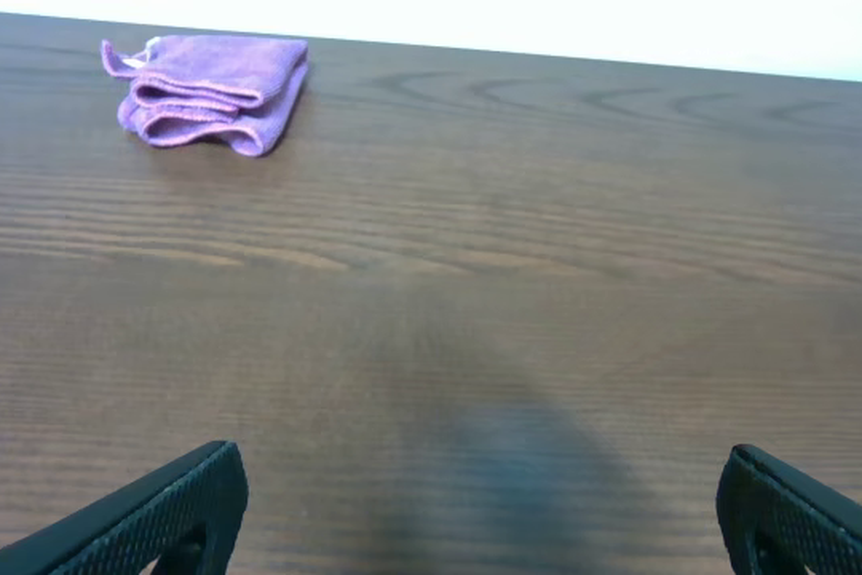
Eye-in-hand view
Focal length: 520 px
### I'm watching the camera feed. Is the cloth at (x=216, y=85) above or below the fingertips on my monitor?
above

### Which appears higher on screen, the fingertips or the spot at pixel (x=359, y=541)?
the fingertips

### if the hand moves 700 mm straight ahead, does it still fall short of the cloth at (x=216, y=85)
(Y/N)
N

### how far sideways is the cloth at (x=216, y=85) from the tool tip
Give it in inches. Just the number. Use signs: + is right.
-7.3

